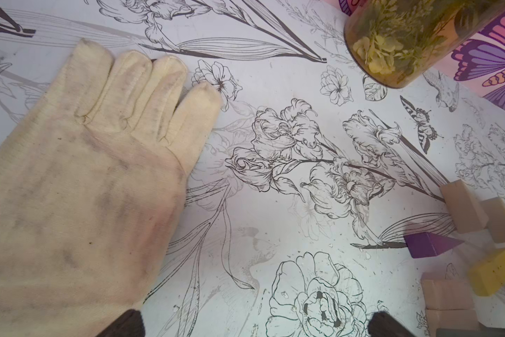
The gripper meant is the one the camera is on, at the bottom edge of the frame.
**Question:** Tool tip moves 60 mm along its heading. Still short of the beige glove afterwards?
**Answer:** yes

**Question:** The beige glove sits on which side of the fingers, left or right?
**Answer:** left

